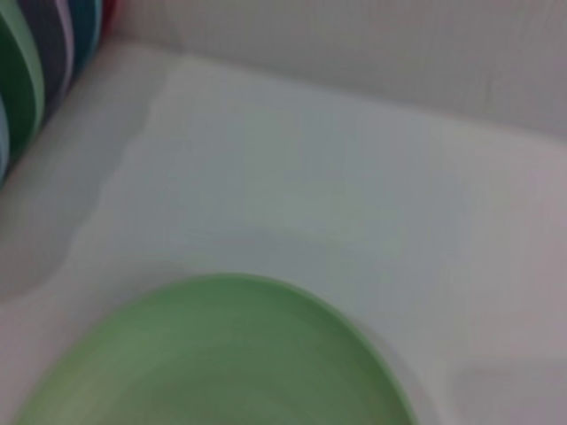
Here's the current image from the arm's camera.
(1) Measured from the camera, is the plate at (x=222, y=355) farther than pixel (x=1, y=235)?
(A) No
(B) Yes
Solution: (A)
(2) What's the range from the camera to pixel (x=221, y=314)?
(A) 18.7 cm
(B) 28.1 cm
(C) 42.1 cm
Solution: (B)
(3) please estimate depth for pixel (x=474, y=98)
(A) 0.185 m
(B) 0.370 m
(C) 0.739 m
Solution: (B)
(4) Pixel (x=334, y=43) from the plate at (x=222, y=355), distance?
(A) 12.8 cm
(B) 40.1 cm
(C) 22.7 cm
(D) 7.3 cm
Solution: (C)
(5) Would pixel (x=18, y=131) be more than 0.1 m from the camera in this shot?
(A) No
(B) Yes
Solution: (B)
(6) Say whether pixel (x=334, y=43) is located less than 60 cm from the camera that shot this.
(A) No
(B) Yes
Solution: (B)
